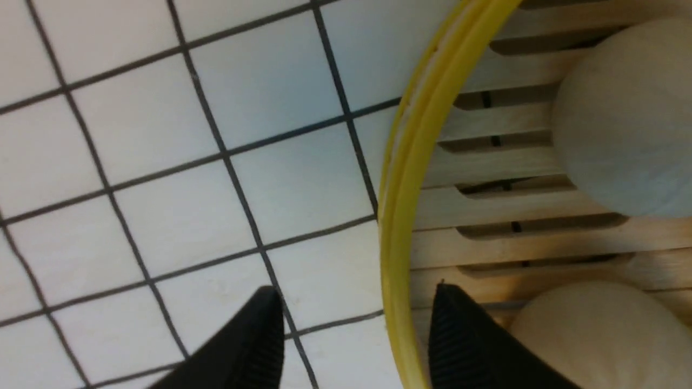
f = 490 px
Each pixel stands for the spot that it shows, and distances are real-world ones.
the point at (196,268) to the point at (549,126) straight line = 13 cm
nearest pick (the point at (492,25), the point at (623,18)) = The point at (492,25)
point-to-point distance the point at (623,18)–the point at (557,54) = 2 cm
